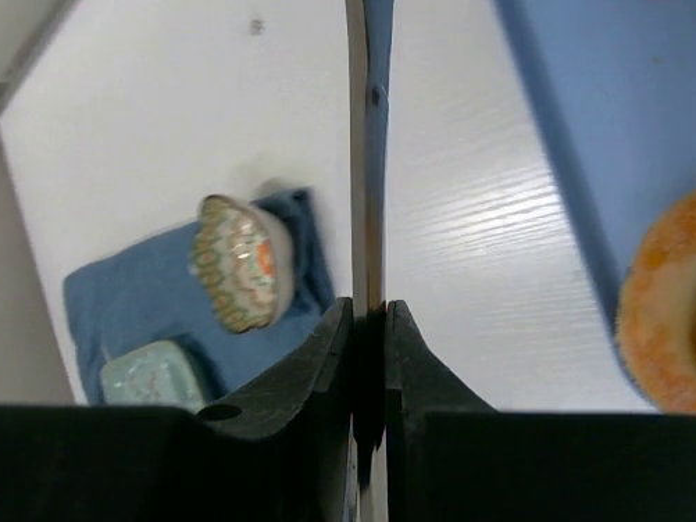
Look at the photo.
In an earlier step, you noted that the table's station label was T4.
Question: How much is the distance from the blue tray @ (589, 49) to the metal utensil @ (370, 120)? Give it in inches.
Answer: Approximately 6.0 inches.

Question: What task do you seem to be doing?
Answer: Using a long tool at a table

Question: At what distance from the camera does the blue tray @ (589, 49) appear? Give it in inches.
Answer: Approximately 8.8 inches.

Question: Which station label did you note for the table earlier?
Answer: Station T4

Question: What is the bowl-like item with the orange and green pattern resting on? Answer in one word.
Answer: Cloth

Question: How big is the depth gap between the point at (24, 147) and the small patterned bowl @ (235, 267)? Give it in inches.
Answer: Approximately 12.6 inches.

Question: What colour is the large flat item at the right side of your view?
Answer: It is blue.

